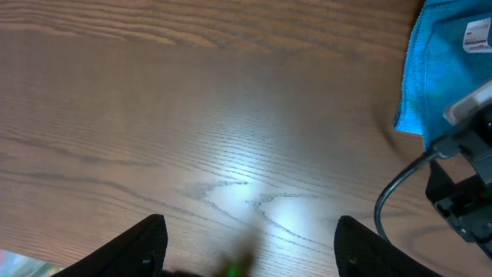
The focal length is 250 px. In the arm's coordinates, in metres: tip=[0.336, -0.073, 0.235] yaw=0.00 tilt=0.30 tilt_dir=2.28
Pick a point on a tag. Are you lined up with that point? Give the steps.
Tag: pixel (475, 38)
Spot straight below the gripper: (285, 123)
Offset right in the picture: about 0.187 m
Offset up in the picture: about 0.099 m
Picture right, in the arm's axes = (cos(yaw), sin(yaw)) = (cos(0.00), sin(0.00)) = (1.000, 0.000)
Picture up, in the arm's axes = (-sin(yaw), cos(yaw)) = (0.000, 1.000)
Move = offset right * picture right + offset up * picture up = 0.187 * (1.000, 0.000) + 0.099 * (0.000, 1.000) = (0.187, 0.099) m
Target = tip + move = (0.336, -0.073) + (0.187, 0.099) = (0.523, 0.026) m
Distance to move = sqrt(0.187^2 + 0.099^2) = 0.212 m
Lined up (within 0.02 m)? 0.212 >= 0.02, so no
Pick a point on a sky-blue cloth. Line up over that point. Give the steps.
Sky-blue cloth: pixel (447, 71)
Spot straight below the gripper: (285, 123)
Offset right in the picture: about 0.169 m
Offset up in the picture: about 0.067 m
Picture right, in the arm's axes = (cos(yaw), sin(yaw)) = (cos(0.00), sin(0.00)) = (1.000, 0.000)
Picture up, in the arm's axes = (-sin(yaw), cos(yaw)) = (0.000, 1.000)
Move = offset right * picture right + offset up * picture up = 0.169 * (1.000, 0.000) + 0.067 * (0.000, 1.000) = (0.169, 0.067) m
Target = tip + move = (0.336, -0.073) + (0.169, 0.067) = (0.505, -0.006) m
Distance to move = sqrt(0.169^2 + 0.067^2) = 0.182 m
Lined up before the move (within 0.02 m)? 0.182 >= 0.02, so no
